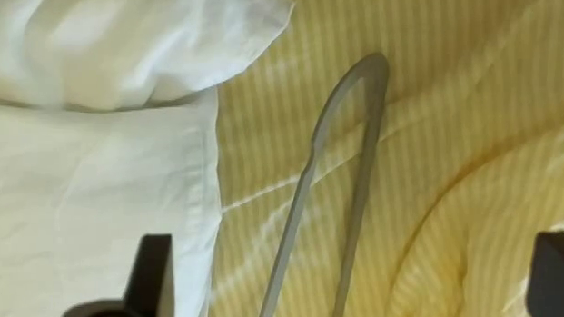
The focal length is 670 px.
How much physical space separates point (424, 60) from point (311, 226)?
13.4 centimetres

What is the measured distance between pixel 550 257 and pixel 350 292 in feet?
1.107

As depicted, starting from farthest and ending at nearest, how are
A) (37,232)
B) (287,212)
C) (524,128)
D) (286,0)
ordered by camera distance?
(287,212), (524,128), (286,0), (37,232)

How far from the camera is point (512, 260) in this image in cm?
42.4

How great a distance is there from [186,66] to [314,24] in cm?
14.7

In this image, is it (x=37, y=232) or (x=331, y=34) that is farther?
(x=331, y=34)

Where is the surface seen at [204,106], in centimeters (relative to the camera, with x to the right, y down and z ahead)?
(-3.4, -2.3, 29.2)

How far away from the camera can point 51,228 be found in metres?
0.258

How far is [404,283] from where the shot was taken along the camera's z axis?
0.476 meters

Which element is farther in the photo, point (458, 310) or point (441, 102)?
point (458, 310)

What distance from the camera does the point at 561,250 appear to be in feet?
0.493

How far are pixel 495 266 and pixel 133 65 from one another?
27.6cm

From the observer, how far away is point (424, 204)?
18.01 inches

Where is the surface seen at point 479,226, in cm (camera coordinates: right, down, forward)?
(12.4, 4.4, 43.3)

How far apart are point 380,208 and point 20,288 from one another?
0.860 feet

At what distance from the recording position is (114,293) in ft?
0.910

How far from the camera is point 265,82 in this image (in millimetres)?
421

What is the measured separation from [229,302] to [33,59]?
0.917ft

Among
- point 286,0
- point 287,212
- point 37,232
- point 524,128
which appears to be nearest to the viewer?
point 37,232

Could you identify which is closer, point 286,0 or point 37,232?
point 37,232

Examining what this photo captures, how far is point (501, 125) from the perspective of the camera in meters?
0.416

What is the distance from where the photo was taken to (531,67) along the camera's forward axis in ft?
1.284

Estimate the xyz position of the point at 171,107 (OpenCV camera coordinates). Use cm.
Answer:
(-4.6, -2.1, 27.6)
